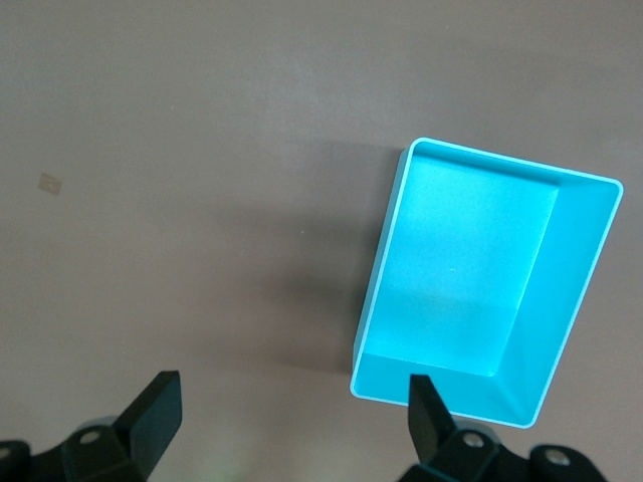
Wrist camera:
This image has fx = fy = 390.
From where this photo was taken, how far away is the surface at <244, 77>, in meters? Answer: 0.494 meters
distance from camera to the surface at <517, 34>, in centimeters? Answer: 47.9 centimeters
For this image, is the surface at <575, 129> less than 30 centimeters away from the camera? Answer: no
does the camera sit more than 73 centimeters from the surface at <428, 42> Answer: no
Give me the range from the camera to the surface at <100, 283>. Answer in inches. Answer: 21.9 inches
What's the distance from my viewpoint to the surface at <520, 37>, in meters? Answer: 0.479 meters
